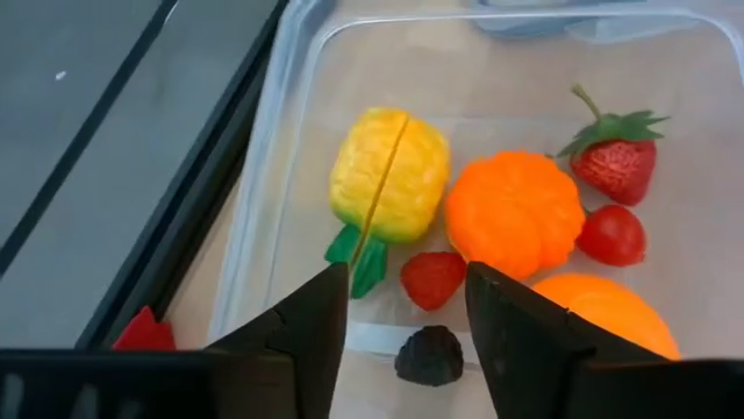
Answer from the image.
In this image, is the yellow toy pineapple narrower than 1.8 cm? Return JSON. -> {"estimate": false}
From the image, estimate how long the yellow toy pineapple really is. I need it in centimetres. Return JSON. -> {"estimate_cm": 6.5}
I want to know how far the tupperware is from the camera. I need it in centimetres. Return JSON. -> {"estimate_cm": 20.9}
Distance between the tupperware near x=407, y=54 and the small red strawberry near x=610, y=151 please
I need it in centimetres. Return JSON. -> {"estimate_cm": 11.7}
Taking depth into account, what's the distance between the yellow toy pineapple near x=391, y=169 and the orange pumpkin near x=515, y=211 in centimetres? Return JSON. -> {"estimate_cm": 4.8}
